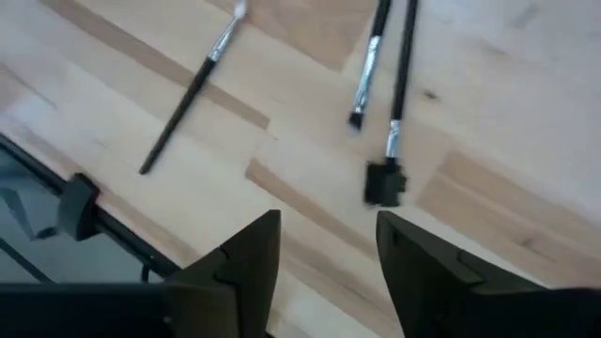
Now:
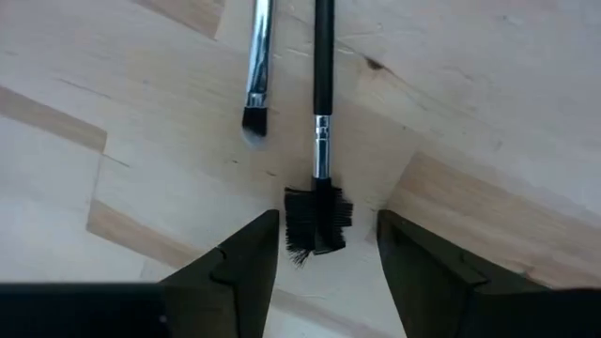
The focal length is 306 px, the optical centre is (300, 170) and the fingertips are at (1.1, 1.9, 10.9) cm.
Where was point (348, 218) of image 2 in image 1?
[403, 187]
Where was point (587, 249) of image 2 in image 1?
[568, 231]
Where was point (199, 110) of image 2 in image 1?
[326, 112]
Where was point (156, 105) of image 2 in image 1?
[303, 108]
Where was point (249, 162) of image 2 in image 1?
[348, 145]
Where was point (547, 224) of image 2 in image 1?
[538, 210]
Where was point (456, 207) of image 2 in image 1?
[477, 189]
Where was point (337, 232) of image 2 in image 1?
[396, 193]
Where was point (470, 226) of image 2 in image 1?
[485, 203]
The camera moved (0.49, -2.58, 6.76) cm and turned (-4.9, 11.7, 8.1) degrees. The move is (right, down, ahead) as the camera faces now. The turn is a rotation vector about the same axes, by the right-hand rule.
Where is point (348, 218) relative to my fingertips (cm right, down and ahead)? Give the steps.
In image 1: (403, 187)
Lens distortion: small
Without the rotation = (403, 187) rotated by (4.9, -11.7, -8.1) degrees = (337, 151)
Disparity in y = 151 - 218 = -67 px
Pixels from centre = 151 - 170 = -19 px
Depth = (focal length × move down - pixels from centre × move ahead) / disparity = (306 × (-2.58) - (-19) × 6.76) / (-67) = (-789.48 - (-128.44)) / (-67) = -661.04 / (-67) = 9.9 cm
Right of the camera = (x - centre x) × depth / focal length = (348 - 300) × 9.9 / 306 = 1.6 cm
Down from the camera = (y - centre y) × depth / focal length = (218 - 170) × 9.9 / 306 = 1.6 cm
Offset = (right, down, depth) - fingertips = (1.6, 1.6, 9.9) - (1.1, 1.9, 10.9) = (0.5, -0.3, -1.0) cm
Between the fingers? yes
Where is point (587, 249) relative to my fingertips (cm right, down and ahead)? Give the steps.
In image 1: (568, 231)
Lens distortion: small
Without the rotation = (568, 231) rotated by (4.9, -11.7, -8.1) degrees = (475, 169)
Disparity in x = 475 - 587 = -112 px
Pixels from centre = 475 - 300 = 175 px
Depth = (focal length × move right - pixels from centre × move ahead) / disparity = (306 × 0.49 - 175 × 6.76) / (-112) = (149.94 - 1183) / (-112) = -1033.06 / (-112) = 9.2 cm
Right of the camera = (x - centre x) × depth / focal length = (587 - 300) × 9.2 / 306 = 8.6 cm
Down from the camera = (y - centre y) × depth / focal length = (249 - 170) × 9.2 / 306 = 2.4 cm
Offset = (right, down, depth) - fingertips = (8.6, 2.4, 9.2) - (1.1, 1.9, 10.9) = (7.5, 0.5, -1.7) cm
Between the fingers? no
